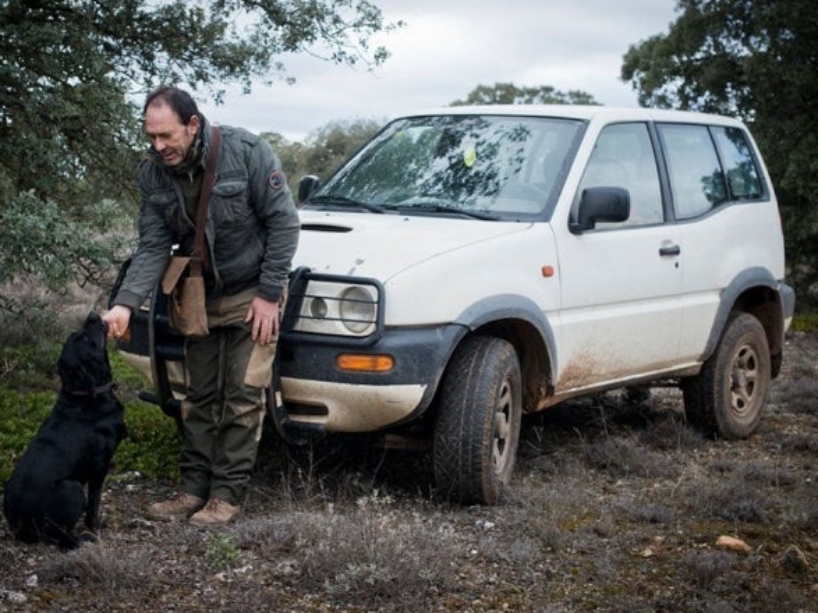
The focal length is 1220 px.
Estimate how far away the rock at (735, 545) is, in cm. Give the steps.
Edge pixels: (716, 539), (751, 548)
Actual size ≈ 16.4 cm
Size in the image = √((751 - 716)² + (548 - 539)²) = 36 px
Distance = focal length · actual size / size in the image = 1220 · 16.4 / 36 = 555.8 cm
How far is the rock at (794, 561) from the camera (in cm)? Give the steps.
Edge pixels: (784, 550), (806, 572)
Actual size ≈ 13.5 cm
Size in the image = √((806 - 784)² + (572 - 550)²) = 31 px
Distance = focal length · actual size / size in the image = 1220 · 13.5 / 31 = 531.3 cm
